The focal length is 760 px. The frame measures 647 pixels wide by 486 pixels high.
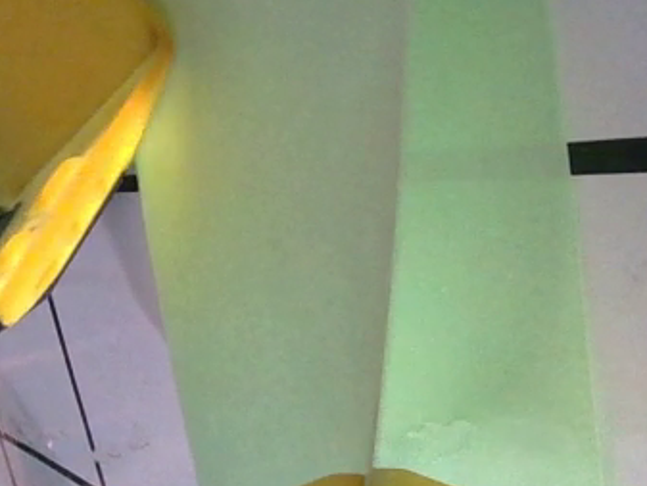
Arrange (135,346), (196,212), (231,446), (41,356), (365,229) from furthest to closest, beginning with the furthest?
(41,356)
(135,346)
(231,446)
(196,212)
(365,229)

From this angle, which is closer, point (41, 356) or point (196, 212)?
point (196, 212)

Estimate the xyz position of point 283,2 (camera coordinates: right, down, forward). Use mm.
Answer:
(-6, -37, 116)

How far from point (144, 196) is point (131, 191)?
1.0cm

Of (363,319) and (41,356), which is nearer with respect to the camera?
(363,319)

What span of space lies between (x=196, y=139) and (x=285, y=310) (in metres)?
0.036

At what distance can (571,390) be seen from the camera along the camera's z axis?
0.323 ft

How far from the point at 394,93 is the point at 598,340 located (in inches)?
1.69

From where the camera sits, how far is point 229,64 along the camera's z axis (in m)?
0.130

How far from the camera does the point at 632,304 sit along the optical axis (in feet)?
0.290

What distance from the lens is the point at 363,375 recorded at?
12.9 cm

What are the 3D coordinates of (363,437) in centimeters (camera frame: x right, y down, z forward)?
(0.7, 3.4, 13.4)

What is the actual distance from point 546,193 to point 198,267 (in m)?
0.084

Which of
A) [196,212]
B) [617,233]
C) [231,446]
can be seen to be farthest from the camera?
[231,446]

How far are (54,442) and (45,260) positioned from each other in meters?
0.148

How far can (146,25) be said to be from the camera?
11.7 cm

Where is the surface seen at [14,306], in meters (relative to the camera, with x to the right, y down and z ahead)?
(-0.058, 0.012, 0.143)

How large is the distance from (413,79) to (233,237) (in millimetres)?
55

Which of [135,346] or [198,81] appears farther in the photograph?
[135,346]

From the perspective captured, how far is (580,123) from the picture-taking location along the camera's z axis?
87 millimetres

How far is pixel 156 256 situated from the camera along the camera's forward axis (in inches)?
6.64

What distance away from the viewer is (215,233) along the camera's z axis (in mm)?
149

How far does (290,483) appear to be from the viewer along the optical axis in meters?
0.158
